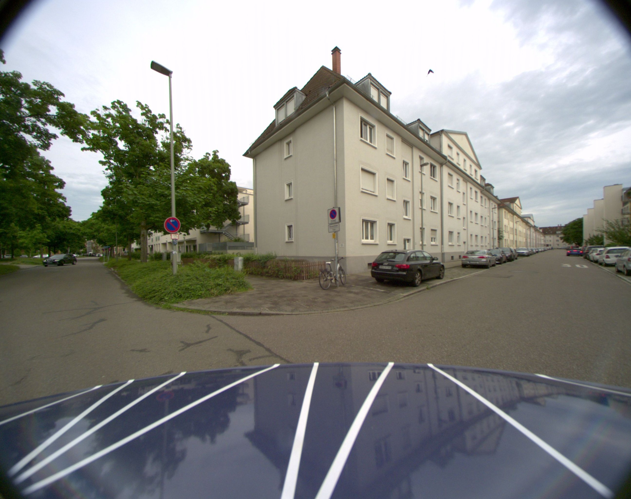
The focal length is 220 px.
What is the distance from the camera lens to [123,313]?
20.8 ft

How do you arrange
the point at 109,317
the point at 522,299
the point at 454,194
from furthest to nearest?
the point at 454,194 → the point at 522,299 → the point at 109,317

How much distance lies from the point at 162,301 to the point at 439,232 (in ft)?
73.4

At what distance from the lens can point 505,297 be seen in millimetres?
7482

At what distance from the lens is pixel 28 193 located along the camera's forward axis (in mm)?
15971

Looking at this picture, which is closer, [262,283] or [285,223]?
[262,283]

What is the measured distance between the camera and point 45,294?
936 centimetres

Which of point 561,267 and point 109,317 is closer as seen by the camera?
point 109,317

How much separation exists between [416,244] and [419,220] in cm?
204

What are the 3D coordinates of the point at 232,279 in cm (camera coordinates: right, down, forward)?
(-332, 107, 876)

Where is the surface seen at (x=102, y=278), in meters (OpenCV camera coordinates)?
(-15.21, 1.85, 15.72)

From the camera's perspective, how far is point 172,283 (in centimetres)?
774

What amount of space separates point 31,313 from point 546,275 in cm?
2282

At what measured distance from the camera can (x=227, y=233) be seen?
31.2 meters

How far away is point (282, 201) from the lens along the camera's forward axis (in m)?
16.7

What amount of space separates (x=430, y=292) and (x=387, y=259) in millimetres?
2145

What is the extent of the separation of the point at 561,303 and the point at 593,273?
12732 millimetres

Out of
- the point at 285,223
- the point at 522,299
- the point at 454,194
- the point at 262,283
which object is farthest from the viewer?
the point at 454,194

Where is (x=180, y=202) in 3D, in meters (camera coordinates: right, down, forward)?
(-6.38, -2.30, 10.35)

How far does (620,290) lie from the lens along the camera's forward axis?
8946 mm

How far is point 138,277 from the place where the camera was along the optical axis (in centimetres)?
1166

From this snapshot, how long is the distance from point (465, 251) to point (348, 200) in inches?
913

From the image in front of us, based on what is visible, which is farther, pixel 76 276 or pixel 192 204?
pixel 76 276
